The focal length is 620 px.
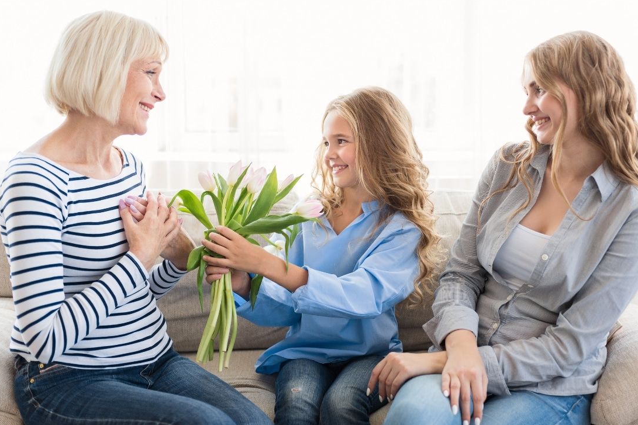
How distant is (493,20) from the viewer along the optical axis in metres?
2.66

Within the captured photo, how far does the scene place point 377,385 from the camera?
1.63 metres

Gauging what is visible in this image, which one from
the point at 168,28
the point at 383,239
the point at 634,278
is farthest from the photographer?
the point at 168,28

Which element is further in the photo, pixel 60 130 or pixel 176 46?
pixel 176 46

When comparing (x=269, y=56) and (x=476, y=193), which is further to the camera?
(x=269, y=56)

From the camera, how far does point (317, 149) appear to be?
2.14m

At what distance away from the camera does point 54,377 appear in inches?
55.3

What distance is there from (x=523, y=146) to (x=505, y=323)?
51 centimetres

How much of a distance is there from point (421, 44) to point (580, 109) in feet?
4.20

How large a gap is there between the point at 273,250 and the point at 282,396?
39cm

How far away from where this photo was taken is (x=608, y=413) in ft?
4.80

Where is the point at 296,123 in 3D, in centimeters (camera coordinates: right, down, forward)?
(-10, -39, 268)

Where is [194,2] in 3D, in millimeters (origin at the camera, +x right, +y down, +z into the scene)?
(-519, -876, 2582)

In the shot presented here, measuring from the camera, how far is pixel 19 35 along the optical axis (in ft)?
8.65

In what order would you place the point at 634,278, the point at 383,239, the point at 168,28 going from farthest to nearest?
1. the point at 168,28
2. the point at 383,239
3. the point at 634,278

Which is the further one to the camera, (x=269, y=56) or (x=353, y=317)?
(x=269, y=56)

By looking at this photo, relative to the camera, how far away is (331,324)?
1.77m

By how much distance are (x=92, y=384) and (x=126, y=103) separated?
654 millimetres

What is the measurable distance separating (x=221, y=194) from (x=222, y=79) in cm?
125

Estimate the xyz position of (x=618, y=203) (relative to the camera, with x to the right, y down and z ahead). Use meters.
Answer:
(0.72, -0.02, 1.49)

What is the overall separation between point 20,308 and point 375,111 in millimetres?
1089

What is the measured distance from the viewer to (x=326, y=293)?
160cm

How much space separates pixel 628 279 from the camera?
1.46m
